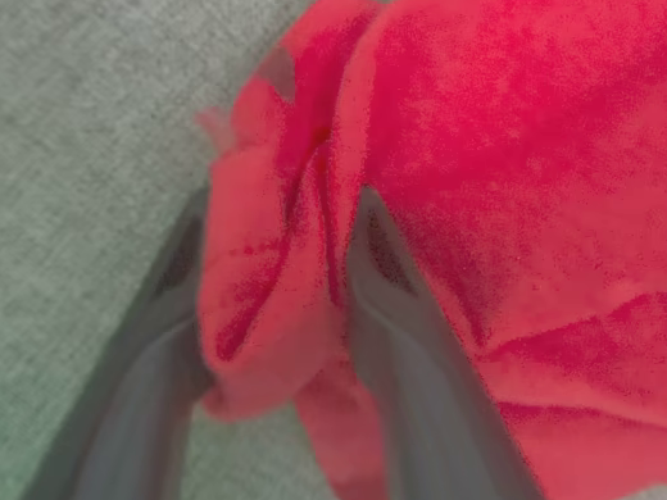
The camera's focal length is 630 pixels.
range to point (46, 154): 9.0 cm.
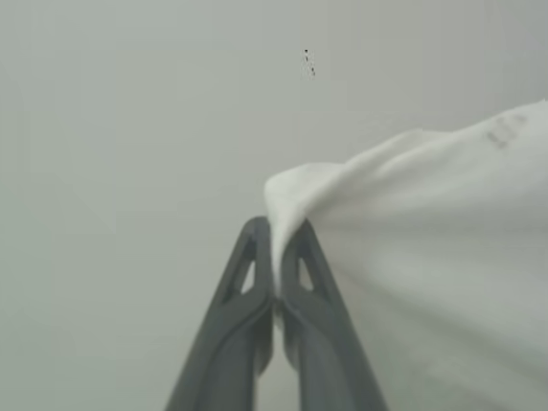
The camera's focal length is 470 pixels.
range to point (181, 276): 59.8 cm.
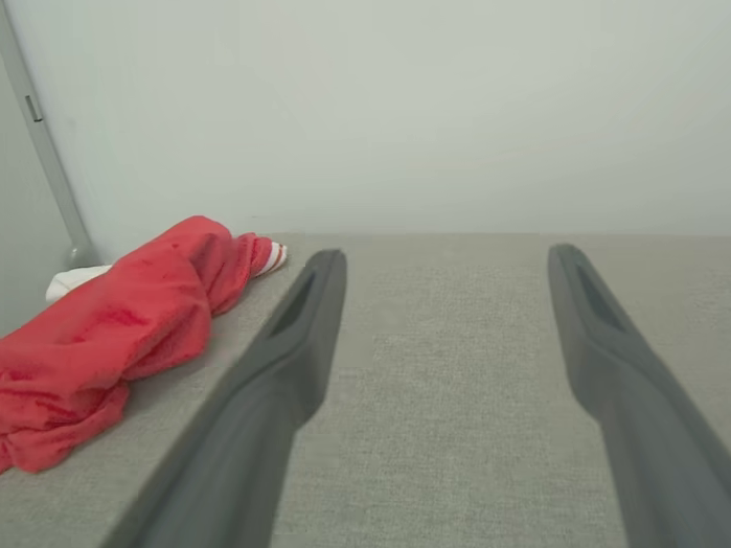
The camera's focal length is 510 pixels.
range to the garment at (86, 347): 32.0 cm.
